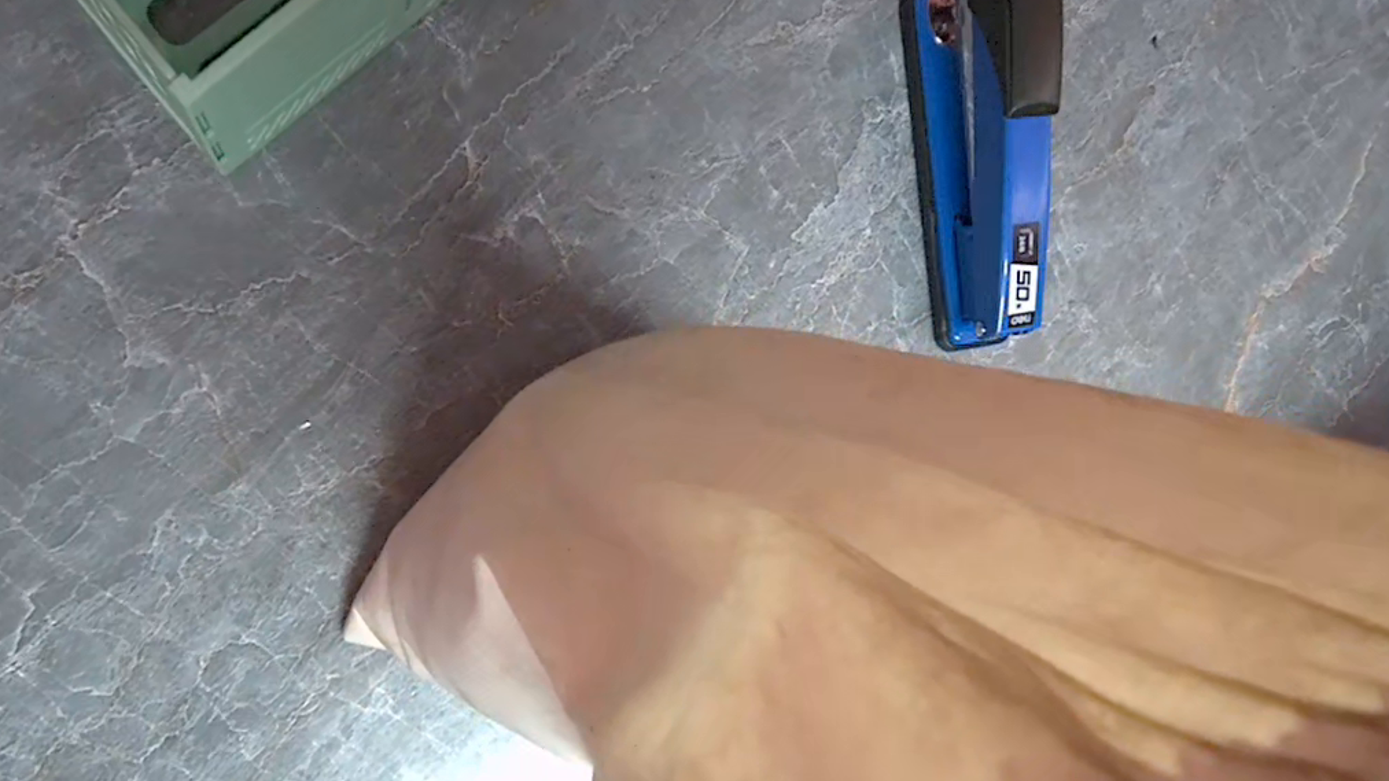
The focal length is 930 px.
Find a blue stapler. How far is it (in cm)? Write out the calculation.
Location: (979, 8)
Opposite edges: (915, 143), (1051, 139)
Size in pixels = √((1051 - 915)² + (143 - 139)²) = 136 px
Physical size ≈ 5.5 cm
Depth = focal length × physical size / size in pixels = 930 × 5.5 / 136 = 37.6 cm
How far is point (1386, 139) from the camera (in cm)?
49.5
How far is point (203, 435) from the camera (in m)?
0.329
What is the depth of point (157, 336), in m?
0.323
